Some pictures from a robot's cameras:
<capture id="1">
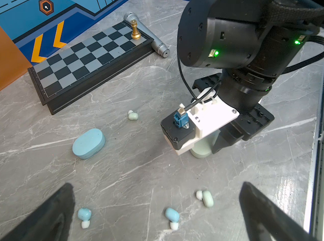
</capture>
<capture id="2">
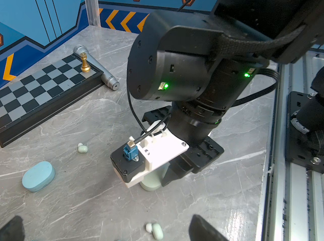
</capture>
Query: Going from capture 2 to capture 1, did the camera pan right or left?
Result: Left
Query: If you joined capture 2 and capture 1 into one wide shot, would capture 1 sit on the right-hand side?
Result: No
